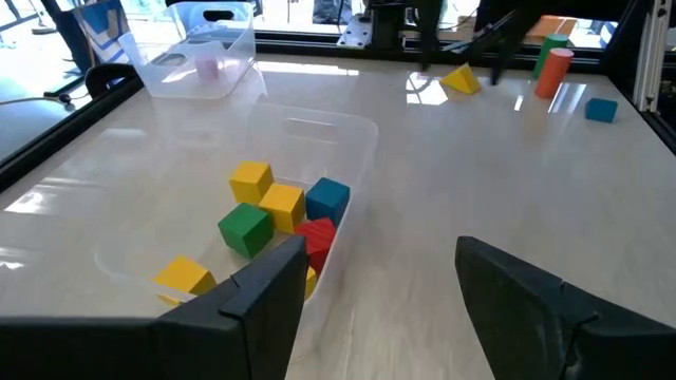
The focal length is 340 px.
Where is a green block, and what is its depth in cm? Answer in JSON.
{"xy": [245, 226], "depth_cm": 27.3}
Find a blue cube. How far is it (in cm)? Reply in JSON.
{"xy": [327, 198], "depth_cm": 29.4}
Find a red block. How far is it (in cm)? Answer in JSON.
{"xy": [318, 230], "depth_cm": 26.9}
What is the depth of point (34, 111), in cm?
230.3
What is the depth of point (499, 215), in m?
0.325
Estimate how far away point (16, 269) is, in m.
0.285
